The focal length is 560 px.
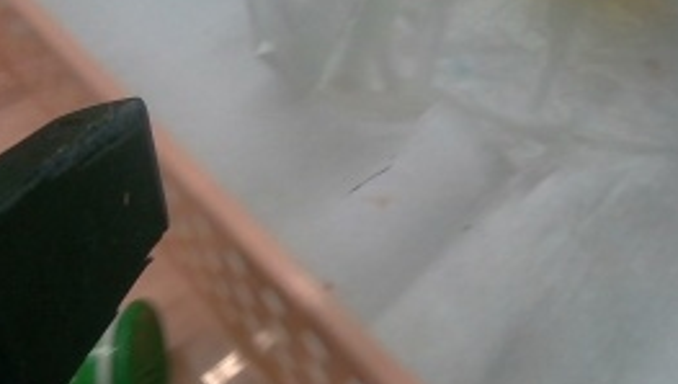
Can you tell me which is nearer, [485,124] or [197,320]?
[197,320]

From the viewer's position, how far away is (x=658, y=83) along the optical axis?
27.0 centimetres

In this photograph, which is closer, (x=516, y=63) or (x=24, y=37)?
(x=24, y=37)

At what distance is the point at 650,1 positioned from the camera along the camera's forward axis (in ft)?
1.021

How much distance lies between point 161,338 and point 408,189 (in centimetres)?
11.0

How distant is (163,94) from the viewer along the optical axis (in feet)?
0.923

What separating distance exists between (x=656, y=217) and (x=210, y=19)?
249 millimetres

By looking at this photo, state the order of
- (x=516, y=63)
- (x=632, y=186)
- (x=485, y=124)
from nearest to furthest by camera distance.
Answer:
(x=632, y=186) → (x=485, y=124) → (x=516, y=63)

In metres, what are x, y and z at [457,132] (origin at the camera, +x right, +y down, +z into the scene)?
(0.056, -0.028, 0.257)

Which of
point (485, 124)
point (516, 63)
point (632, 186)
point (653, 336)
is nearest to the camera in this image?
point (653, 336)

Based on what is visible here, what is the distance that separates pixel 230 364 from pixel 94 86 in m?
0.098

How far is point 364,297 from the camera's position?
0.694 feet

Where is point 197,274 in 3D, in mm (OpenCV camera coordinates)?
(-45, 27, 193)

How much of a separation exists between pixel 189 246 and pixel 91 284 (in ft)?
0.347

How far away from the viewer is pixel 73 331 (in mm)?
70

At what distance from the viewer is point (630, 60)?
28.1 cm

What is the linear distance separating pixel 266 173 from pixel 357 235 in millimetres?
51

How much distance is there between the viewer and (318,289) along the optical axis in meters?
0.123

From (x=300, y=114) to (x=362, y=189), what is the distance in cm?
5.3

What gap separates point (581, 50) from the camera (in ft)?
0.936

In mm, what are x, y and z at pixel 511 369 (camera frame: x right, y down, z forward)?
(60, 61, 192)

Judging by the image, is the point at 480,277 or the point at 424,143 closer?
the point at 480,277

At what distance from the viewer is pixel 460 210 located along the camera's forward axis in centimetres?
23.1
